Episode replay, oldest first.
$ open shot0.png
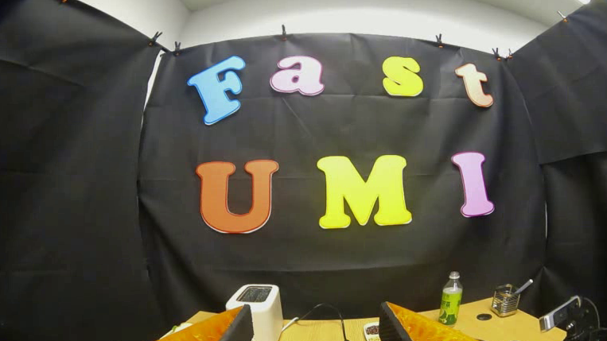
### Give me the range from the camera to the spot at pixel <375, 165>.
approx. 94.2 centimetres

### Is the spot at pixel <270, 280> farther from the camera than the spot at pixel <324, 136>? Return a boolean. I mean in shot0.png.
false

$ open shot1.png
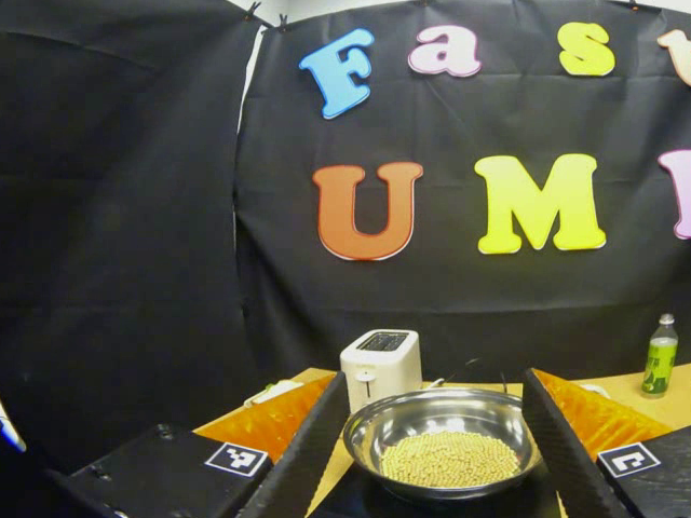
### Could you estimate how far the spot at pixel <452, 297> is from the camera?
approx. 85.5 centimetres

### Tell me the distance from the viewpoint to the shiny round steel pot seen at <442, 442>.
approx. 40.0 centimetres

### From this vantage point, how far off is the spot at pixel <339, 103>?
approx. 100.5 centimetres

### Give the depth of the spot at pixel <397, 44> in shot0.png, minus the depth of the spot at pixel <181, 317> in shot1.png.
23.9 centimetres

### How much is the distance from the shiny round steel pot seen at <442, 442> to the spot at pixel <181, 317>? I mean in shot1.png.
approx. 73.9 centimetres

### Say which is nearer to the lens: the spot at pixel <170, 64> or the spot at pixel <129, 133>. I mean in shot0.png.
the spot at pixel <129, 133>

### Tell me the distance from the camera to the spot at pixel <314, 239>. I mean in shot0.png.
approx. 87.5 centimetres

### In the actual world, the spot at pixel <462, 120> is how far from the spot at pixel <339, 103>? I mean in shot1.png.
approx. 40.4 centimetres

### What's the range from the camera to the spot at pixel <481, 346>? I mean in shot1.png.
approx. 82.0 centimetres

